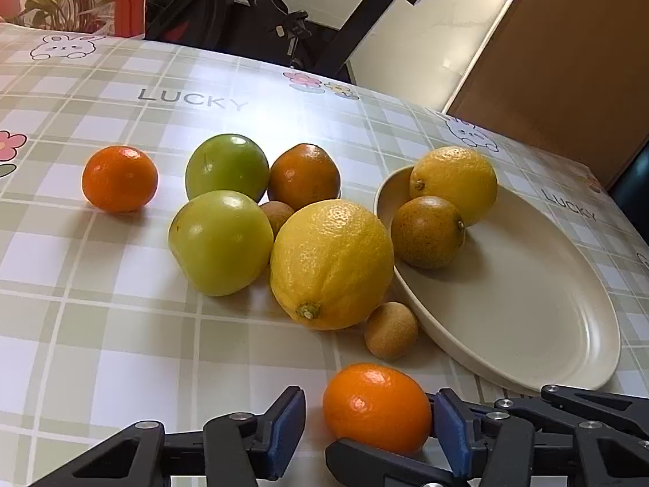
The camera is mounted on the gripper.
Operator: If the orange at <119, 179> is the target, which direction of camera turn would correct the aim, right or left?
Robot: left
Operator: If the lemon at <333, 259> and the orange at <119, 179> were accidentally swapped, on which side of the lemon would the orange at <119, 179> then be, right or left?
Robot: right
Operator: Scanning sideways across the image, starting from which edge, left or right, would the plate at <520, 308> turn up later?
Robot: left
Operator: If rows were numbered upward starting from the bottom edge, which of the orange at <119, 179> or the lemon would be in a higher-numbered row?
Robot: the orange
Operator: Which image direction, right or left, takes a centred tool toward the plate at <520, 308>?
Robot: right
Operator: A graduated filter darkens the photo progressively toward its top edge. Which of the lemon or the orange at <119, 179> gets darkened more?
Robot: the orange
